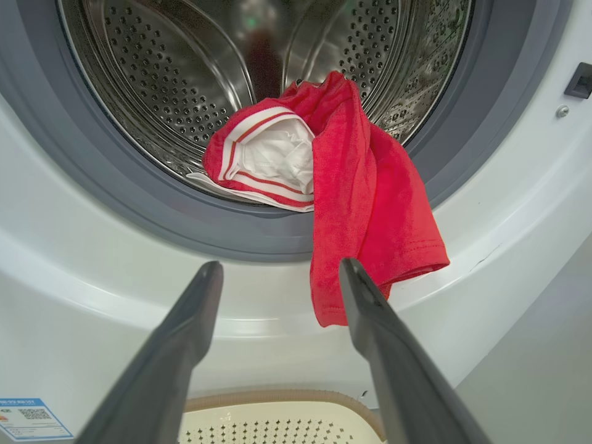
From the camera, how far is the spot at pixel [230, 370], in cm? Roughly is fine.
27 cm.
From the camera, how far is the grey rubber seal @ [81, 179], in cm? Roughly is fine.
16 cm.
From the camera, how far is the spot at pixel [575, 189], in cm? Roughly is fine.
21 cm.
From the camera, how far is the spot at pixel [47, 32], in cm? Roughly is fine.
15 cm.
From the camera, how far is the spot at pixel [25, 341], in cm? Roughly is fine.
20 cm.
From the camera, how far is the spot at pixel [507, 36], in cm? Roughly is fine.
17 cm.
